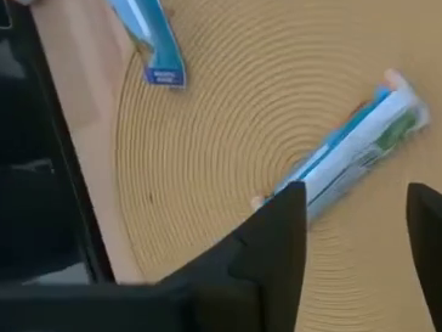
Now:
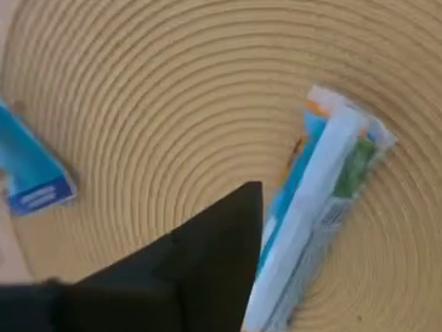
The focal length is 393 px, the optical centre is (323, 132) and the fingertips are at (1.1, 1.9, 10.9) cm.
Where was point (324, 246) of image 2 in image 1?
[355, 177]
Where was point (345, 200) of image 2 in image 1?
[382, 150]
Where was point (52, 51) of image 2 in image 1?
out of view
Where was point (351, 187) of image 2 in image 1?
[389, 143]
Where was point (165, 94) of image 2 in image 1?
[281, 40]
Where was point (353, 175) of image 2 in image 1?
[394, 134]
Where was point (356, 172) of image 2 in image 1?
[397, 133]
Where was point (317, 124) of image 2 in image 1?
[382, 94]
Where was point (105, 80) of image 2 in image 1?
[242, 16]
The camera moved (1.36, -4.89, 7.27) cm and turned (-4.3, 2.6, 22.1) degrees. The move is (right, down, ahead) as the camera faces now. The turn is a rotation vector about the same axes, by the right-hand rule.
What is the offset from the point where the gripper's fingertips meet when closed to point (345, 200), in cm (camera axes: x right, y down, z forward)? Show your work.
In image 1: (382, 150)
Lens distortion: small
Without the rotation = (382, 150) rotated by (4.3, -2.6, -22.1) degrees = (361, 101)
Parallax in y = 101 − 200 = -99 px
Pixels from centre = 101 − 132 = -31 px
Depth = (focal length × move down − pixels from centre × move ahead) ÷ parallax = (393 × (-4.89) − (-31) × 7.27) ÷ (-99) = (-1921.77 − (-225.37)) ÷ (-99) = -1696.4 ÷ (-99) = 17.1 cm
Right of the camera = (x − centre x) × depth ÷ focal length = (345 − 323) × 17.1 ÷ 393 = 1.0 cm
Down from the camera = (y − centre y) × depth ÷ focal length = (200 − 132) × 17.1 ÷ 393 = 3.0 cm
Offset = (right, down, depth) − fingertips = (1.0, 3.0, 17.1) − (1.1, 1.9, 10.9) = (-0.1, 1.1, 6.2) cm
Between the fingers? no
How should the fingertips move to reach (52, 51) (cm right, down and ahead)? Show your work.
In image 1: out of view, so can't triangulate
Estimated depth ≈ 22.0 cm
Right of the camera = (x − centre x) × depth ÷ focal length = (52 − 323) × 22.0 ÷ 393 = -15.2 cm
Down from the camera = (y − centre y) × depth ÷ focal length = (51 − 132) × 22.0 ÷ 393 = -4.5 cm
Offset = (right, down, depth) − fingertips = (-15.2, -4.5, 22.0) − (1.1, 1.9, 10.9) = (-16.3, -6.4, 11.1) cm
Between the fingers? no
